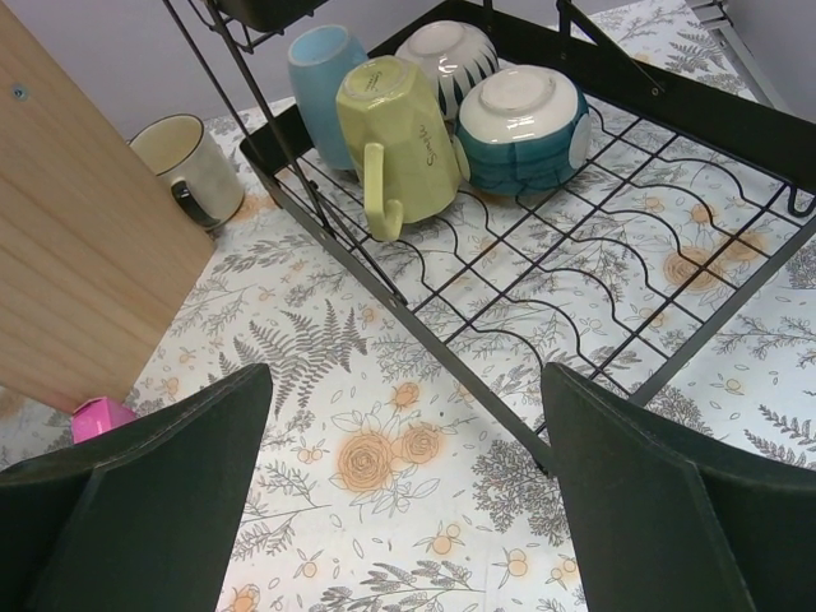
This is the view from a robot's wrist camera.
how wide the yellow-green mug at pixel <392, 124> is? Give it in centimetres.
7.5 centimetres
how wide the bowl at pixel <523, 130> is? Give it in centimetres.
10.6 centimetres
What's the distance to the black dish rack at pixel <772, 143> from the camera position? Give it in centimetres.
35.4 centimetres
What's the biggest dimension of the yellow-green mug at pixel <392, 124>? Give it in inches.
4.9 inches
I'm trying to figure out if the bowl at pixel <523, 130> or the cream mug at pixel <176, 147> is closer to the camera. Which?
the bowl
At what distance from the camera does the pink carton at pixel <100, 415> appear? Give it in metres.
0.385 metres
